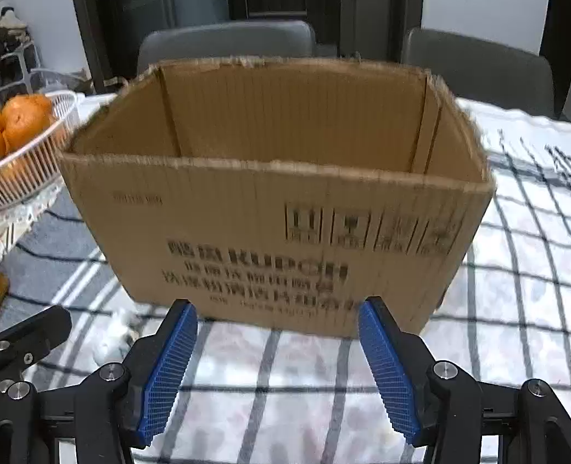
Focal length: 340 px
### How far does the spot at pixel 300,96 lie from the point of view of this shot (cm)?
25.3

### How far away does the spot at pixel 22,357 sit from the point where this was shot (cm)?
9.8

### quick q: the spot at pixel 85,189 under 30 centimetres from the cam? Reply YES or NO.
YES

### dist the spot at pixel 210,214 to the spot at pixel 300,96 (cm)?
14.4

